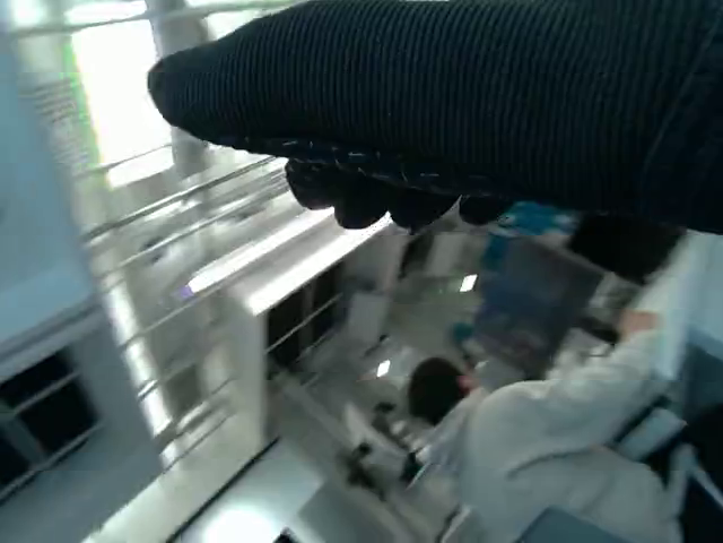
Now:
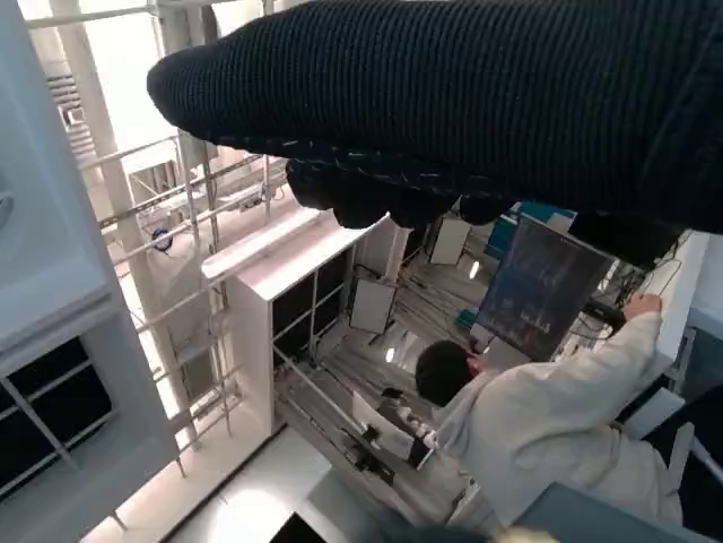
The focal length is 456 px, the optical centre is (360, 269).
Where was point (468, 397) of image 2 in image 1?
[460, 416]
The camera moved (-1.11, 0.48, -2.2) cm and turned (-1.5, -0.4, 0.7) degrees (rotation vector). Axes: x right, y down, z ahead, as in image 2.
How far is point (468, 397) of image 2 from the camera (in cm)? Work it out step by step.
Same point in image 1: (460, 416)
Lens distortion: small
Without the rotation = (460, 416) rotated by (1.5, 0.4, -0.7) degrees = (464, 402)
Parallax in y = 402 - 397 = 5 px, too small to triangulate
Depth ~ 105.8 cm
